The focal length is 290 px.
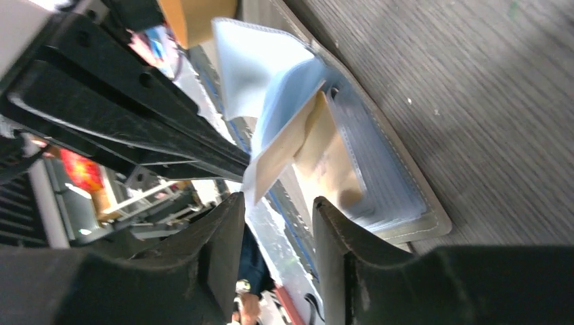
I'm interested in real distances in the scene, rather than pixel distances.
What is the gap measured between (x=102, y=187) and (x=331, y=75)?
4296mm

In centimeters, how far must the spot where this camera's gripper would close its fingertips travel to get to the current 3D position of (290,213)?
20.8

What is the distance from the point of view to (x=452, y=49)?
0.09 meters

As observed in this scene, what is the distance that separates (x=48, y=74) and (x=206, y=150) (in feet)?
0.26

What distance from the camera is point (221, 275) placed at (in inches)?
3.68

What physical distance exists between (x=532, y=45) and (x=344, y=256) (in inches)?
2.62

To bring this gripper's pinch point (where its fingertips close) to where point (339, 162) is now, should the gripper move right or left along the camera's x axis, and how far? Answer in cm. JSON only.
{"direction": "right", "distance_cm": 3.1}

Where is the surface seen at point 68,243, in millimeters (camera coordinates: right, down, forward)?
(-2608, 936, 3514)

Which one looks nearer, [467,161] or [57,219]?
[467,161]

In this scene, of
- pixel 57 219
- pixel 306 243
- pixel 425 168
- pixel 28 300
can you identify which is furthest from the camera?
pixel 57 219

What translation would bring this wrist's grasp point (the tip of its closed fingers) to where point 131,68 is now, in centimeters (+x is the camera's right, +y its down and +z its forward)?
(-7.8, -7.0, 0.6)

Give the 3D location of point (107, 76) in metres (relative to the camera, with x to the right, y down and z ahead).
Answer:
(-0.090, -0.046, 0.149)

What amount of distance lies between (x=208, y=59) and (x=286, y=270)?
15.85 inches

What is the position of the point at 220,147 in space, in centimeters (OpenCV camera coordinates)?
(-3.6, -1.1, 16.9)

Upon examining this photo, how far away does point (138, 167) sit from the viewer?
0.20 m

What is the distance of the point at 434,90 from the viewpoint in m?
0.10

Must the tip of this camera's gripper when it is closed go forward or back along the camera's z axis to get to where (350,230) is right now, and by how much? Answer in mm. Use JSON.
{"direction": "back", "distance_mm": 53}

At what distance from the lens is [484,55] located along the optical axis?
0.254 feet

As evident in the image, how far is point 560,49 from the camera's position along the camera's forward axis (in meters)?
0.06

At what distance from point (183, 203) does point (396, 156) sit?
1115 mm

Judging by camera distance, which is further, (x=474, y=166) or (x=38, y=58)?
(x=38, y=58)

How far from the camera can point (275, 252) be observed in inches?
23.74

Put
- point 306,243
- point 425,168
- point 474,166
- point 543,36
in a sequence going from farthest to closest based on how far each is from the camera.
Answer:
point 306,243, point 425,168, point 474,166, point 543,36

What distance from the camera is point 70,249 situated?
0.04 metres

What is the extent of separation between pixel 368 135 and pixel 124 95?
0.13 meters

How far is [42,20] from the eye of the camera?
148 mm
